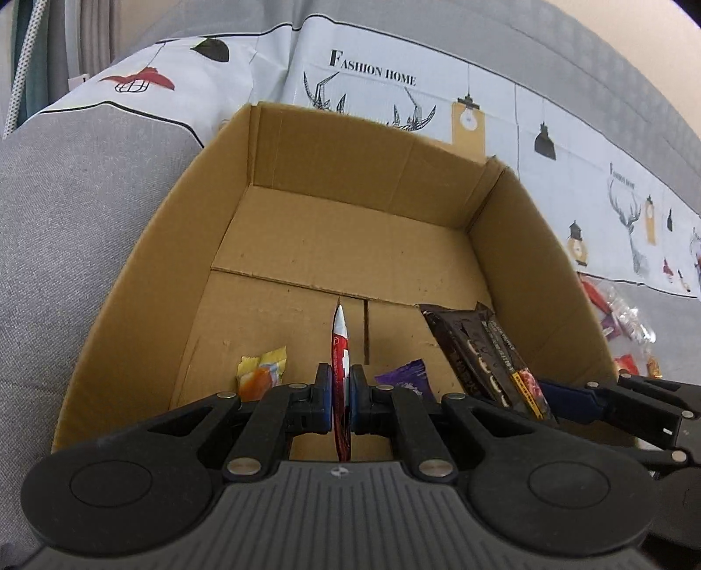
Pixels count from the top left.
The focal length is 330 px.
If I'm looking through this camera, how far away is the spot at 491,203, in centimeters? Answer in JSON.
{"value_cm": 32.6}

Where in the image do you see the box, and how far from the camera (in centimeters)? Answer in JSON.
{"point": [333, 145], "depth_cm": 29.8}

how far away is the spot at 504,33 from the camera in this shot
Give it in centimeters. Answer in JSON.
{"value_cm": 38.4}

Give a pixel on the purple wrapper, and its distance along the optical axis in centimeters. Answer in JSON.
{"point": [401, 373], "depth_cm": 21.2}

